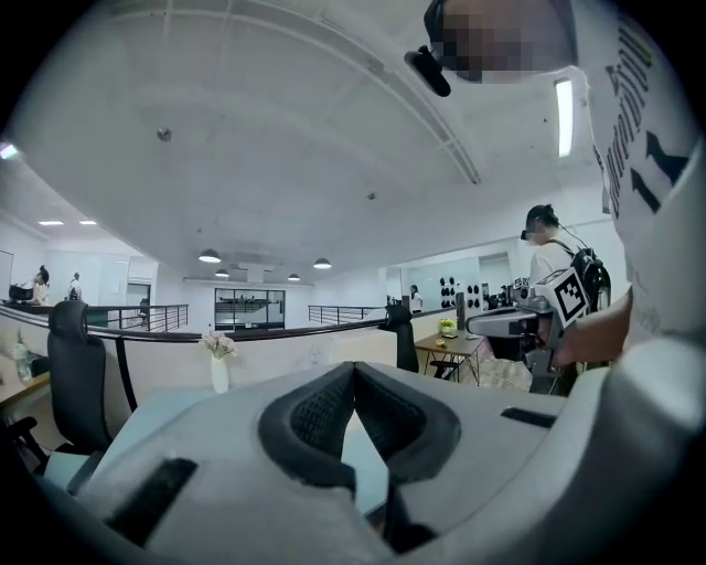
Does the surface at column 400, row 273 lie farther from the camera than the surface at column 467, row 190? Reply YES or NO.
Answer: YES
Does the surface at column 292, row 148 lie farther from the camera than the surface at column 429, row 236? Reply YES or NO.
Answer: NO
Does the surface at column 404, row 129 lie farther from the camera than the surface at column 289, row 202? Reply YES or NO.
Answer: NO
How far off is the surface at column 323, row 232 from whoever took this picture in cm? A rough figure will do. Spell it out.
Answer: four hundred eighty-two centimetres
Work out how far the surface at column 289, row 202 is from the surface at column 429, row 236. Use cm. A rough figure will do. Spell it out.
Answer: three hundred twenty-one centimetres
What is the distance between the surface at column 323, row 232 and the surface at column 292, row 148, measured point to point in cm? A rough figure will do. Spell it out.
Answer: two hundred seventy-six centimetres
How far from the surface at column 400, row 273 is the surface at column 467, row 190 in cm? A rough figure will do. Spell it out.
Answer: three hundred twenty-four centimetres
